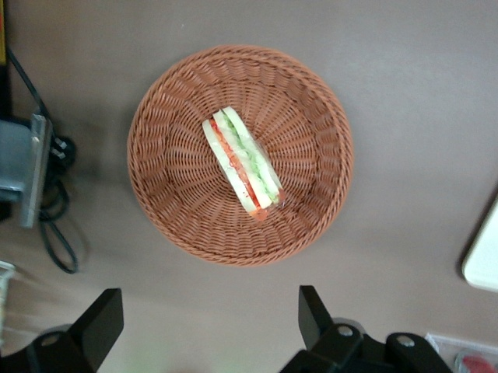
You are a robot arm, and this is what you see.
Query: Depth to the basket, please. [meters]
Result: Roughly 0.428 m from the viewpoint.
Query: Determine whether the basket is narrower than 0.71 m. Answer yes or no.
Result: yes
